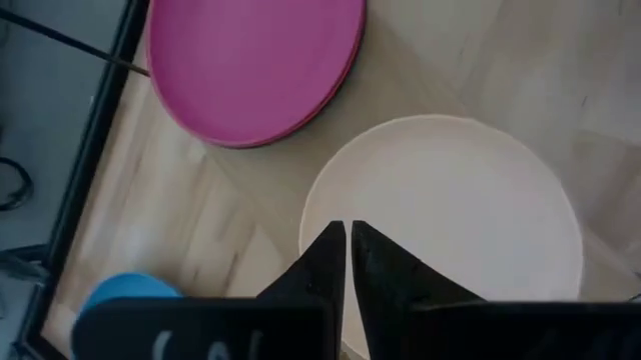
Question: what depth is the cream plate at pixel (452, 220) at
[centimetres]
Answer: 23.7

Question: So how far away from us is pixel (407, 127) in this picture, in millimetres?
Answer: 240

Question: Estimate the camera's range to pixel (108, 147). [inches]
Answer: 15.7

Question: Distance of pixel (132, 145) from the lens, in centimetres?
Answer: 38.7

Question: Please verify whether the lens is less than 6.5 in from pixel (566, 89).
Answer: Nope.

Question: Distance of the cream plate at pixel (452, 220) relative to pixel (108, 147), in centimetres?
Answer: 40.2

